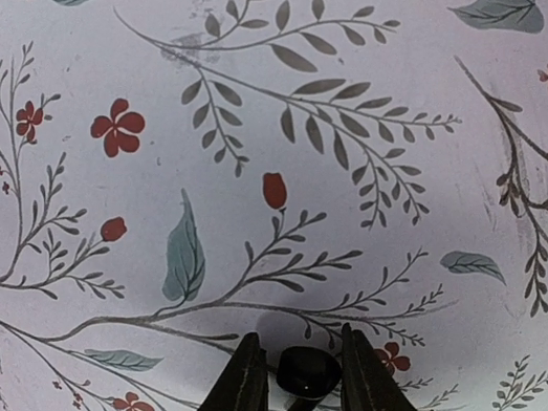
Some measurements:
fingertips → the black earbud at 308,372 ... 0.023 m
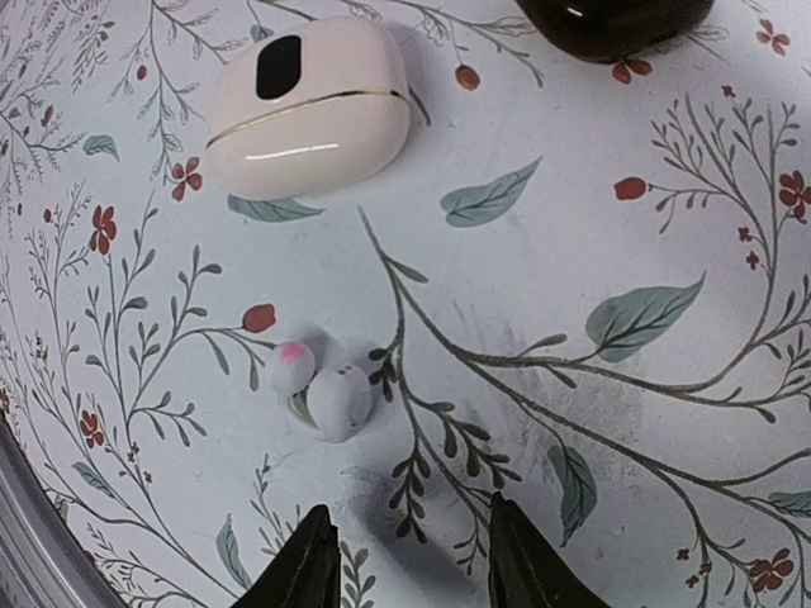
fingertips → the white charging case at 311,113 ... 0.096 m
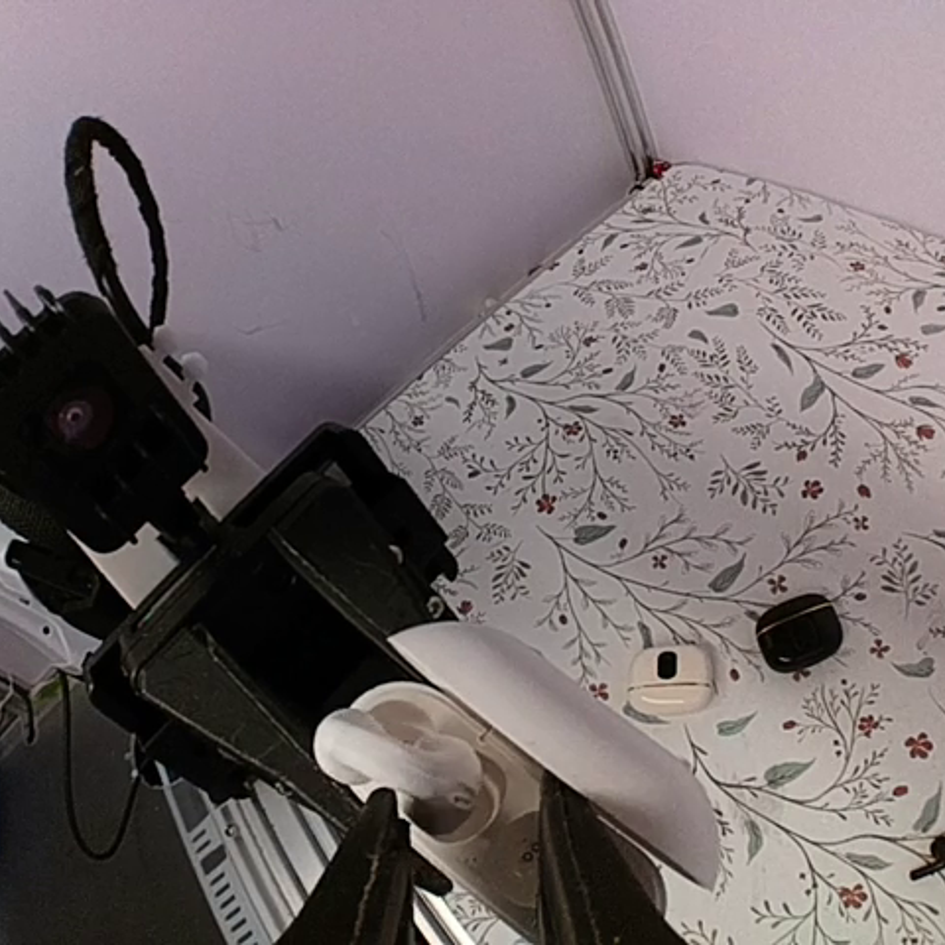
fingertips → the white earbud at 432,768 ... 0.010 m
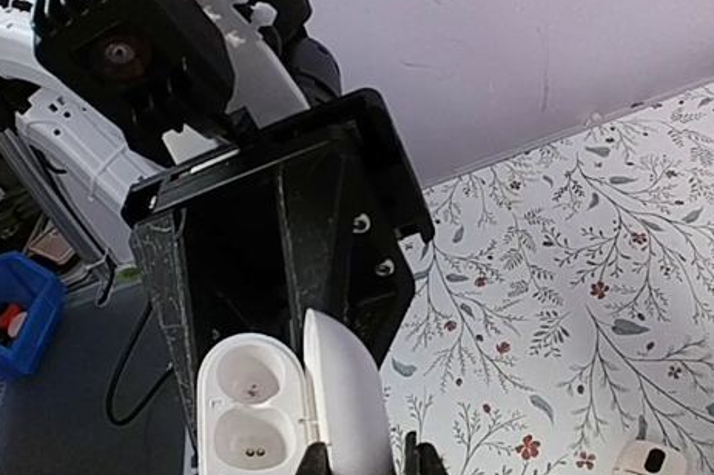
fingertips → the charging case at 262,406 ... 0.025 m
